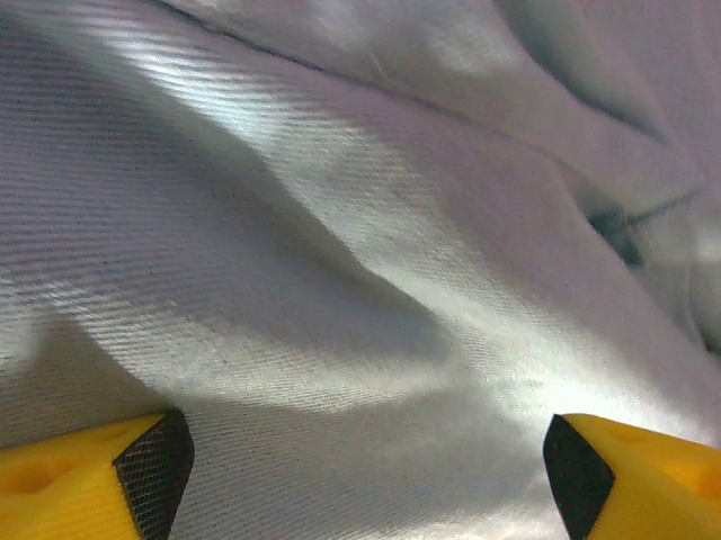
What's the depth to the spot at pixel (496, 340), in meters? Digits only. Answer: 0.127
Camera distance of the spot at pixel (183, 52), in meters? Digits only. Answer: 0.076
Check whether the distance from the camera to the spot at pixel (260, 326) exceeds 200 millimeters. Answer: No
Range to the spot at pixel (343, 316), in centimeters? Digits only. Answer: 10.5
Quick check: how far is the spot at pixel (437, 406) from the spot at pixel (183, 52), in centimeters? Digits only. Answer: 11.1
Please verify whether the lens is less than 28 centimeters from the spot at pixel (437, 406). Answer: Yes
